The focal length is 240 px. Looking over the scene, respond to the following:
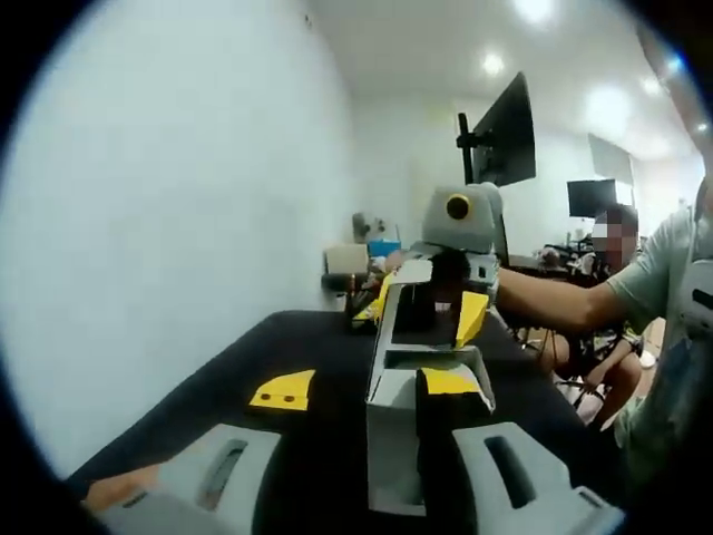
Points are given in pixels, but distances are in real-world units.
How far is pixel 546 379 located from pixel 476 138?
0.832m

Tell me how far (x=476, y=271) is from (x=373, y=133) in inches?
94.89

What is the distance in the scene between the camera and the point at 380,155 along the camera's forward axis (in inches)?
87.05

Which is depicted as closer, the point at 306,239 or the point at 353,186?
the point at 306,239

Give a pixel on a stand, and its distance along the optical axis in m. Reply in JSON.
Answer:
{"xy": [501, 139], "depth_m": 0.633}

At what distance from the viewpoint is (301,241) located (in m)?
0.977

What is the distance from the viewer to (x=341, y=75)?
1.629 meters

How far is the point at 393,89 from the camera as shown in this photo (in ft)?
6.501

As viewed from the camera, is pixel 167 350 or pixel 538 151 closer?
pixel 167 350

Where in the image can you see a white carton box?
(392, 435)

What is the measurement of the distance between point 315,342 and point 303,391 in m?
0.460

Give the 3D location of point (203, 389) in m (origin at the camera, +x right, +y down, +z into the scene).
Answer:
(-0.286, 0.219, 0.312)

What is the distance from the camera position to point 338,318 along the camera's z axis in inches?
26.35

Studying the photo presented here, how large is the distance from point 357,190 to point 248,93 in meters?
1.817

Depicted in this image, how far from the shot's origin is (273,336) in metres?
0.550

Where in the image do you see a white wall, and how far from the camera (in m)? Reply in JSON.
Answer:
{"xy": [189, 201], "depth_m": 0.373}

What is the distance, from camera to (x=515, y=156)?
1.834 ft

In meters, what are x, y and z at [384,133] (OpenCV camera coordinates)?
(0.241, -1.391, 2.149)

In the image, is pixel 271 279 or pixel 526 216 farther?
pixel 526 216

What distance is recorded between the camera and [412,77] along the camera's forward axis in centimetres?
173.2
